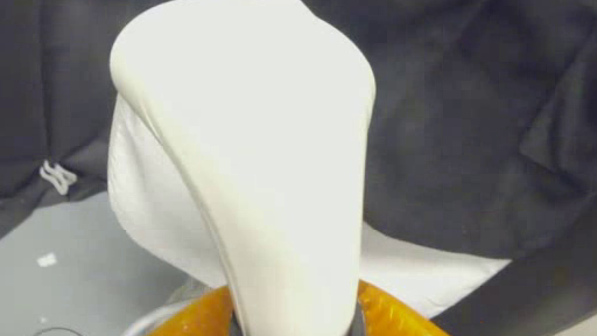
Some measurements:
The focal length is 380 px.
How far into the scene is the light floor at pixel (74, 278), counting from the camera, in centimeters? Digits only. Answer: 96
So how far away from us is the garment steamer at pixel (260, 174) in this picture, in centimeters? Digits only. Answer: 11
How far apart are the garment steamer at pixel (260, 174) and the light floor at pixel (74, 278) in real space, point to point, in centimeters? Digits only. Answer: 116
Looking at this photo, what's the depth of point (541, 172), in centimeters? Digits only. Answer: 20
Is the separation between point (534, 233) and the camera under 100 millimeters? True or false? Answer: false
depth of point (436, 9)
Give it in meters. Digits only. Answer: 0.15
